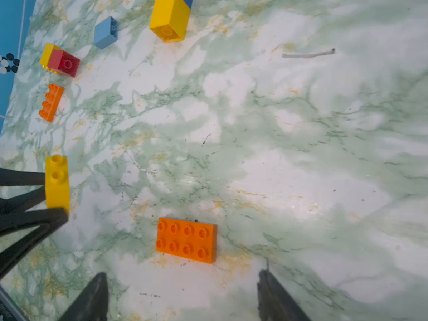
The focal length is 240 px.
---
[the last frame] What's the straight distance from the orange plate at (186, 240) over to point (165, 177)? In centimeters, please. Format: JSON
{"estimate_cm": 6.9}
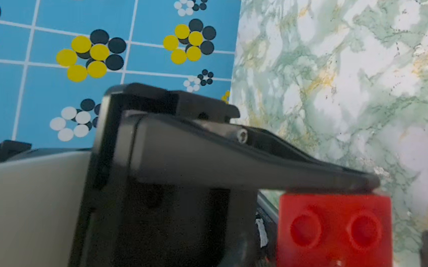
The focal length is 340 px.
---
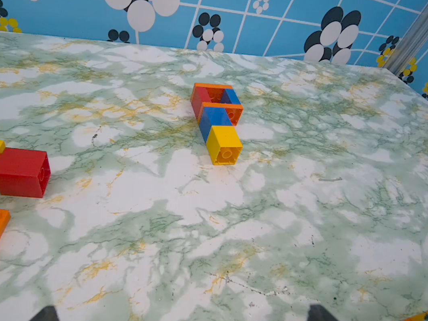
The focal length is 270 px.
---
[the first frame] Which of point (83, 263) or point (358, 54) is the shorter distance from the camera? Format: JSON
{"estimate": "point (358, 54)"}
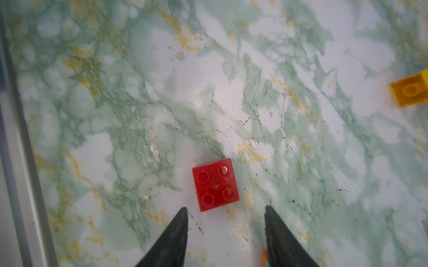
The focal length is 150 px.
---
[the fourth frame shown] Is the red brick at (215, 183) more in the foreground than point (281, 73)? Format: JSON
{"estimate": true}
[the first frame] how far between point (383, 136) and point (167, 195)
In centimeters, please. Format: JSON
{"estimate_cm": 18.9}
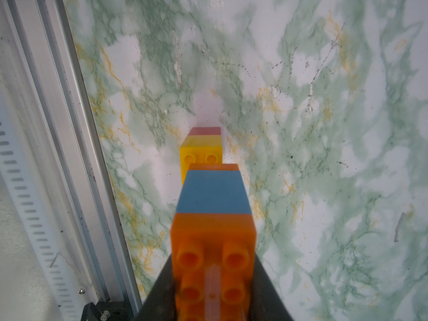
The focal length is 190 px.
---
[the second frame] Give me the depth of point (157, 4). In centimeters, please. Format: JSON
{"estimate_cm": 68.6}
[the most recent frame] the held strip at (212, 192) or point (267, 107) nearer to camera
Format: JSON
{"estimate": "held strip at (212, 192)"}
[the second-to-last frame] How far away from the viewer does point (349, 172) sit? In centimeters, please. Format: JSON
{"estimate_cm": 17.1}
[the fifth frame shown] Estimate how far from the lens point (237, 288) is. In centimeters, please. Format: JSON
{"estimate_cm": 7.2}
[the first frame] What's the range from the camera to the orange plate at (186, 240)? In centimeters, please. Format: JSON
{"estimate_cm": 22.9}
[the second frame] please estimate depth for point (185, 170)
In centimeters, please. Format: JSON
{"estimate_cm": 12.5}
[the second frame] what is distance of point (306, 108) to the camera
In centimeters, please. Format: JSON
{"estimate_cm": 38.0}
